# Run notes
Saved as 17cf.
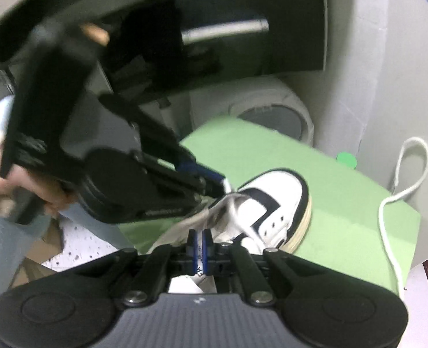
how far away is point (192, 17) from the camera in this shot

about 33.7 cm

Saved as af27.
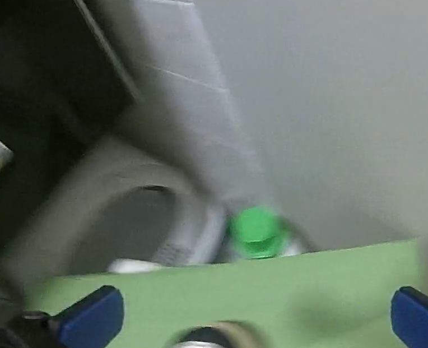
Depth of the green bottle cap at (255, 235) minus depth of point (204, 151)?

about -7.8 cm

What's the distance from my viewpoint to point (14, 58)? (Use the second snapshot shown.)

about 36.0 cm

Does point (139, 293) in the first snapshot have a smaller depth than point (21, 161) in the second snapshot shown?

yes

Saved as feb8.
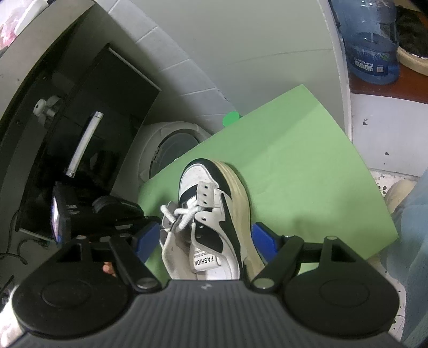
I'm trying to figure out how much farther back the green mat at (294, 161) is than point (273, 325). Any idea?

about 23.9 cm

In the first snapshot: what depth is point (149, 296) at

about 5.5 cm

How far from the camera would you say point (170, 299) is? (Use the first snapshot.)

about 5.4 cm

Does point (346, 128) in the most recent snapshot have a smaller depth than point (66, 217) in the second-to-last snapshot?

yes

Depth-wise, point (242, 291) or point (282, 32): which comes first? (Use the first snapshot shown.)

point (242, 291)

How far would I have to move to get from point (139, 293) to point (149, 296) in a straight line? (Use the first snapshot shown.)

about 0.4 cm

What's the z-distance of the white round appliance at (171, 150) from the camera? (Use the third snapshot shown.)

about 56.0 cm

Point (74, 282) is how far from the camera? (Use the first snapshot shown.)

about 5.4 cm

